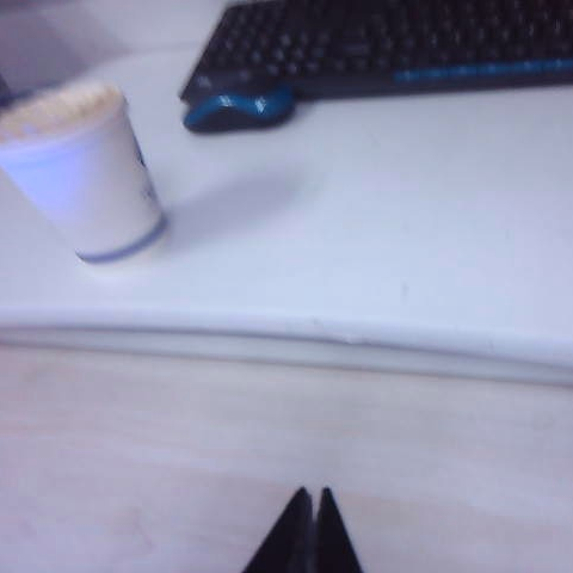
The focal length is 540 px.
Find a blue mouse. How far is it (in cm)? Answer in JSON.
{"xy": [236, 108], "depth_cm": 43.1}
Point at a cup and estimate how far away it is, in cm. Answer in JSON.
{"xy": [81, 179], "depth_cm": 27.8}
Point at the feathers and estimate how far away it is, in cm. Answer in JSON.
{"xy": [55, 110], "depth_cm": 30.3}
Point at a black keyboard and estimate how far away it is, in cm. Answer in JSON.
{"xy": [456, 41], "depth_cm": 43.3}
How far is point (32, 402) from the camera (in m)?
0.343
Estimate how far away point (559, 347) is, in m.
0.235
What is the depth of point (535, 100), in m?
0.397
